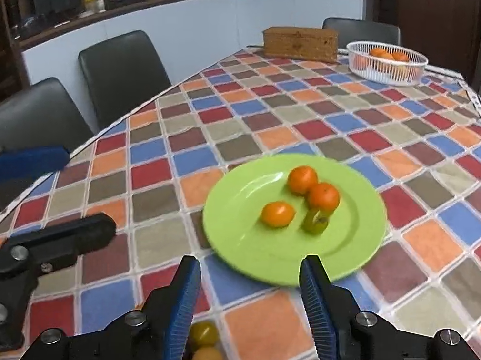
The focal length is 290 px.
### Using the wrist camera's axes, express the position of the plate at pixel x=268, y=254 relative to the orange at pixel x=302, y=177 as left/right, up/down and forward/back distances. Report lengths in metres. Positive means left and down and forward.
+0.047, +0.085, -0.059

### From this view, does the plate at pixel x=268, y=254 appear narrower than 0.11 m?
No.

